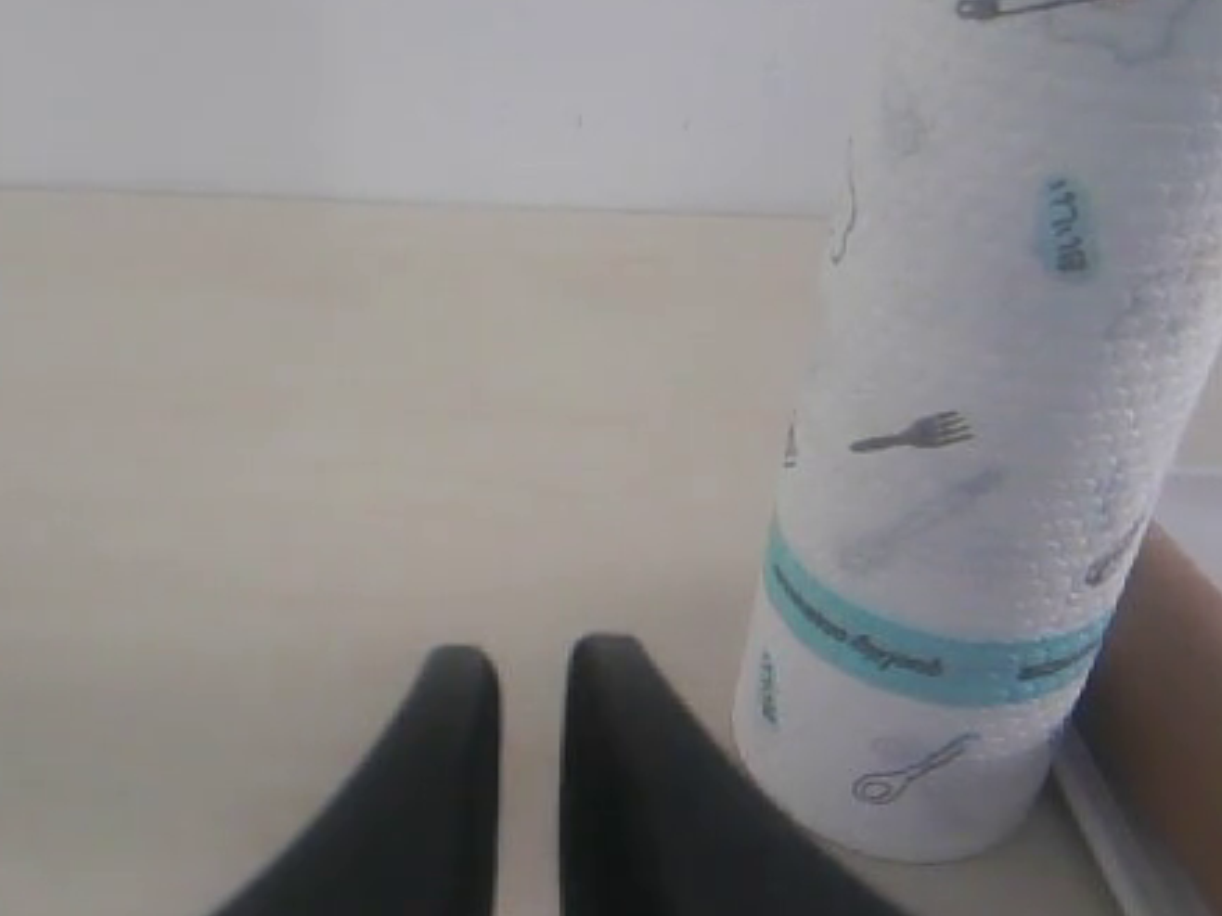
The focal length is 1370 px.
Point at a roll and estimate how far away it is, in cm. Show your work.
Location: (1036, 335)
Edges: (837, 219), (1208, 368)
Size in the image = sqrt((1208 - 837)^2 + (368 - 219)^2) = 400 px
True size ≈ 7.8 cm
Distance from the camera = focal length * true size / size in the image = 1370 * 7.8 / 400 = 26.7 cm
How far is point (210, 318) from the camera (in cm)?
56.3
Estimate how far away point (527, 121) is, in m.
0.655
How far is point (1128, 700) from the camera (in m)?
0.352
